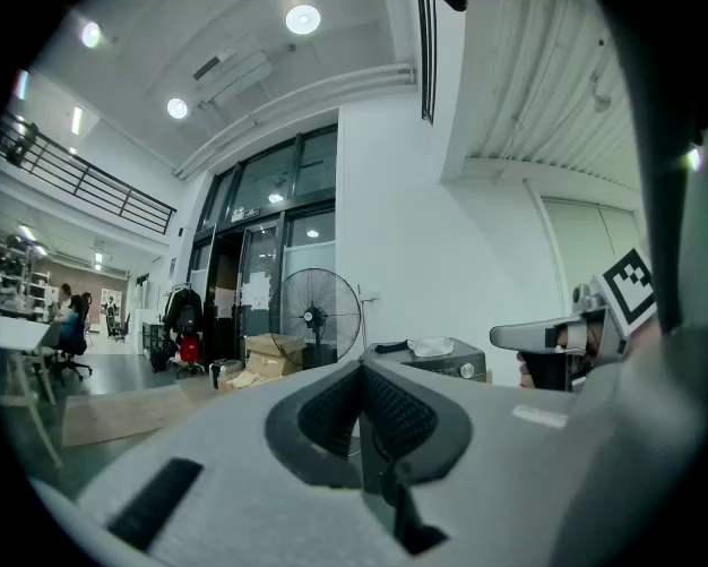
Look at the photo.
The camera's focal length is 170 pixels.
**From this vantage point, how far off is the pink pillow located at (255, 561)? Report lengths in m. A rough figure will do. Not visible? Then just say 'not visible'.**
not visible

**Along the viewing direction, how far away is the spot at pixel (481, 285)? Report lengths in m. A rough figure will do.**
Depth: 1.3 m.

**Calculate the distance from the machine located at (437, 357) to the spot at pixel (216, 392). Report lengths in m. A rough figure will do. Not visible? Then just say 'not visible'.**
About 1.9 m, straight-line.

